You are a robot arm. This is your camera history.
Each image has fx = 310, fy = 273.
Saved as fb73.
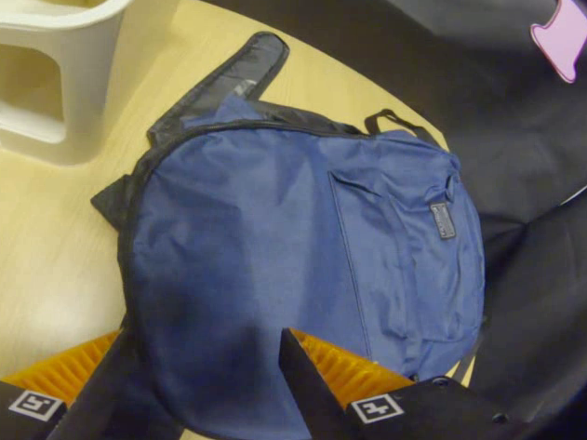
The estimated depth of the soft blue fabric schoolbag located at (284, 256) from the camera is 209 millimetres.
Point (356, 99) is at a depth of 449 millimetres.
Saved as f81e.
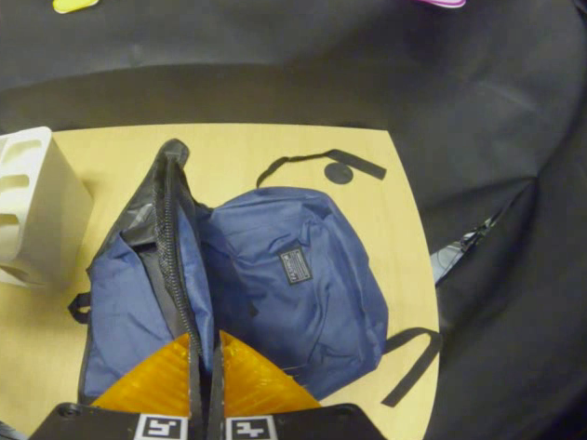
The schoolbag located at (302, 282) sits 369 millimetres from the camera.
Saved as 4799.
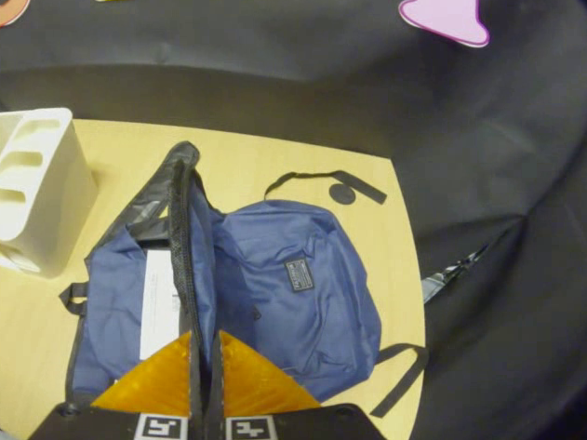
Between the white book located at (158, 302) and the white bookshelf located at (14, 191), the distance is 261 millimetres.
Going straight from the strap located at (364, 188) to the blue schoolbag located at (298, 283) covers 299 millimetres.
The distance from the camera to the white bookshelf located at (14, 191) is 259 millimetres.
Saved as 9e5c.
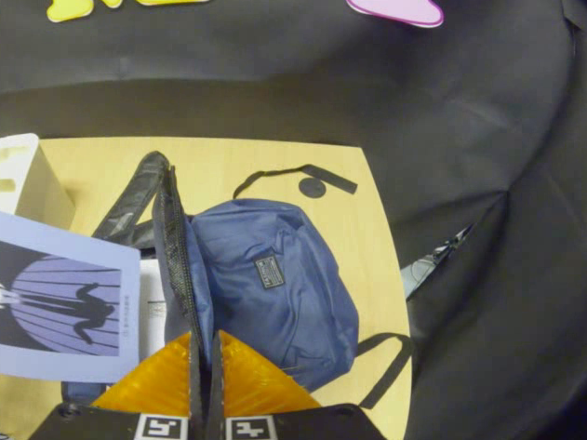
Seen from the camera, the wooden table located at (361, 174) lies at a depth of 625 millimetres.
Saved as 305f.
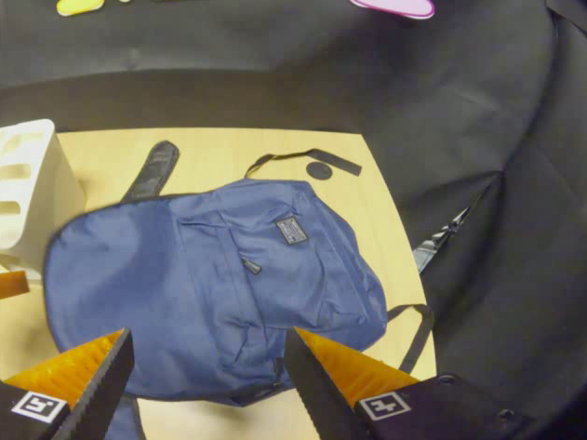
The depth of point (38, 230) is 285 millimetres.
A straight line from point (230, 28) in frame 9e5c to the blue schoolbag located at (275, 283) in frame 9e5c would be 464 millimetres long.
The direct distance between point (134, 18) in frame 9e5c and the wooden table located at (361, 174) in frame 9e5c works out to 570 millimetres.
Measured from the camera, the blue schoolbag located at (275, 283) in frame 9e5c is 388 millimetres away.
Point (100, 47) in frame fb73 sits 96 millimetres from the camera.
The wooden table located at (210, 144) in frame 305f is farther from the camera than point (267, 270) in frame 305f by 214 millimetres.
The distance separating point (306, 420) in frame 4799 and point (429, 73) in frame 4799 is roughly 569 millimetres.
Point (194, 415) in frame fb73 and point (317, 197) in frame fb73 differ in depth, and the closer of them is point (194, 415) in frame fb73.
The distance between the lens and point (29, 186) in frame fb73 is 143 millimetres.
